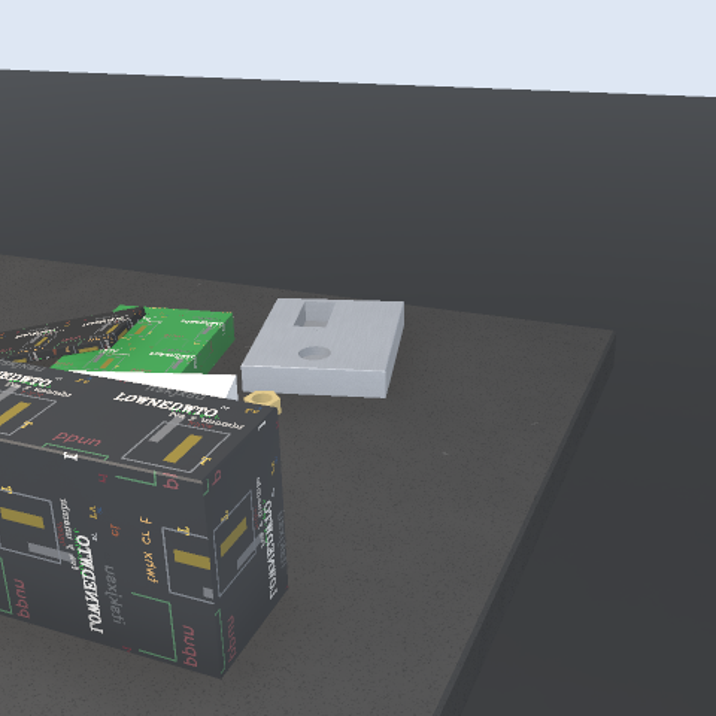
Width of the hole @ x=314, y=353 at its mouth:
21 mm
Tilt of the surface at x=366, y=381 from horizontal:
90°
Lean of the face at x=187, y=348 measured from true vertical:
90°
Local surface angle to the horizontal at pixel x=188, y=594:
90°
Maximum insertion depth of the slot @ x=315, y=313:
15 mm
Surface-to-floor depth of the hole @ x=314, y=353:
6 mm
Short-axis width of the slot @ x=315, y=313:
23 mm
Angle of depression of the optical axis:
25°
